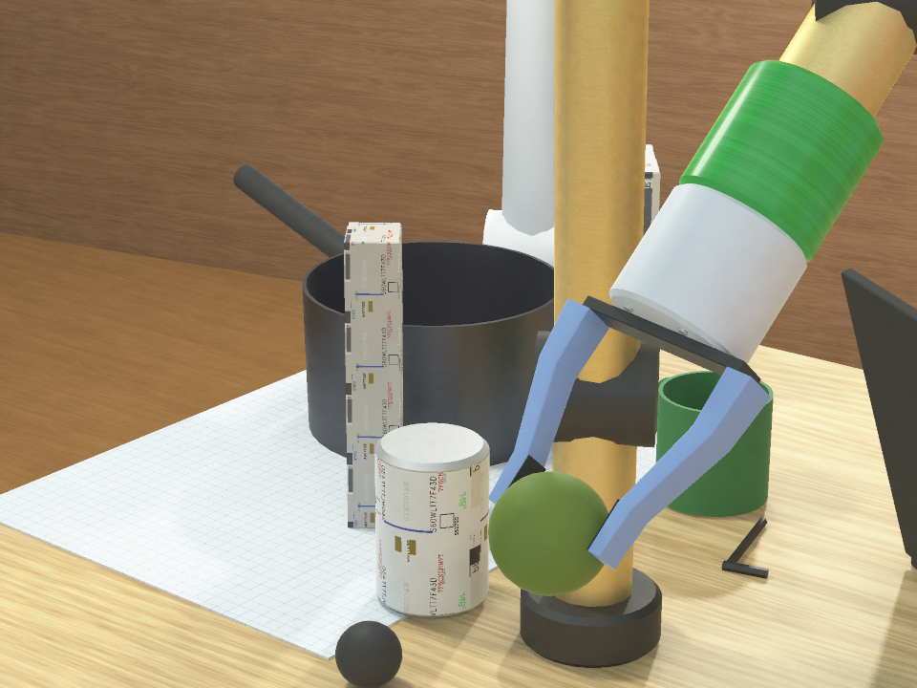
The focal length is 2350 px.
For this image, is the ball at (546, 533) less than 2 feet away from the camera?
no

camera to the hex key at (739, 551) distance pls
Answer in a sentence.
The hex key at (739, 551) has a depth from the camera of 5.3 feet.

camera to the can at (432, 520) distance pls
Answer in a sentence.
Relative to the camera, the can at (432, 520) sits at a depth of 4.9 feet.

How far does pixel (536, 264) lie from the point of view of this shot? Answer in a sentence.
The camera depth at pixel (536, 264) is 6.0 feet.

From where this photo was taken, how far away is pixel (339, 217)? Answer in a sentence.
Measured from the camera, pixel (339, 217) is 14.4 feet away.

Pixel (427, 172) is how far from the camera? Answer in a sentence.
The distance from the camera to pixel (427, 172) is 14.1 feet.

